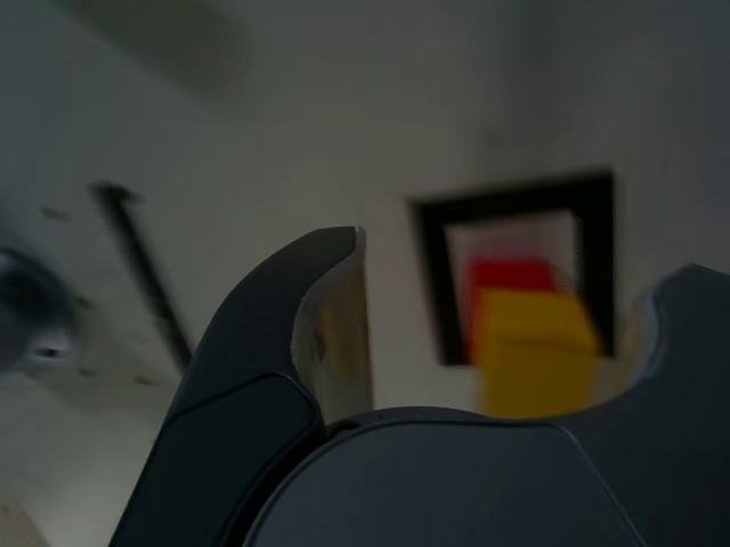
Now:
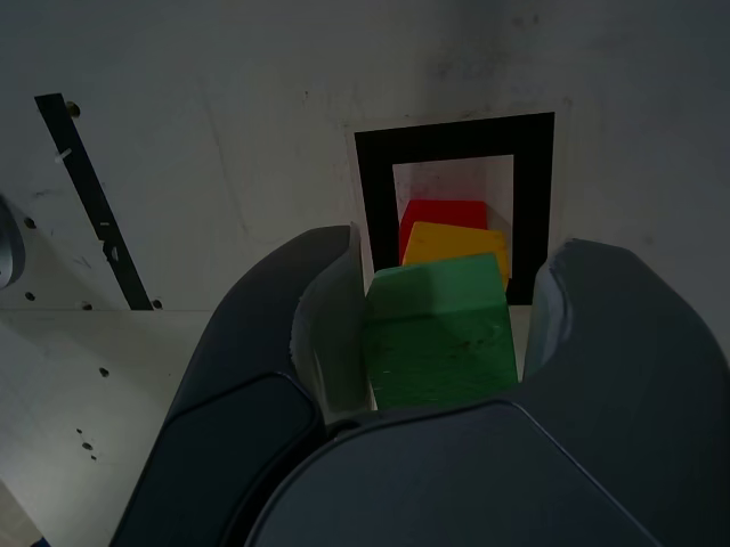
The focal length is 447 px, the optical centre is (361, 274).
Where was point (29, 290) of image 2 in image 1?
[82, 365]
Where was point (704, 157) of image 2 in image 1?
out of view
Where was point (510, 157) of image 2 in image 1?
[569, 218]
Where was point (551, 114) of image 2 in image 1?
[608, 175]
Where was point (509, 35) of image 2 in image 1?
[562, 105]
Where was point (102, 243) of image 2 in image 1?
[153, 318]
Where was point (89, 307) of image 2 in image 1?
[143, 379]
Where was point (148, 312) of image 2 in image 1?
hidden
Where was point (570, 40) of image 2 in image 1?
[626, 105]
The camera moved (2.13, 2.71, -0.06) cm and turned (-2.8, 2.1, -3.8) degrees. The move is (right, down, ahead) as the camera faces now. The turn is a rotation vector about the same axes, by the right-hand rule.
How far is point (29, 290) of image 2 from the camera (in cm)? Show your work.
Same point in image 1: (82, 365)
Lens distortion: small
Without the rotation = (82, 365) rotated by (2.8, -2.1, 3.8) degrees = (56, 325)
Shift in y = 325 − 290 = 35 px
Pixels from centre = 325 − 274 = 51 px
Depth = (focal length × move down − pixels from centre × move ahead) / shift = (447 × 2.71 − 51 × (-0.06)) / 35 = (1211.37 − (-3.06)) / 35 = 1214.43 / 35 = 34.7 cm
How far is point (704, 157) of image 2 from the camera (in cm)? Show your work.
Same point in image 1: out of view, so can't triangulate
Depth by eye ≈ 20.2 cm
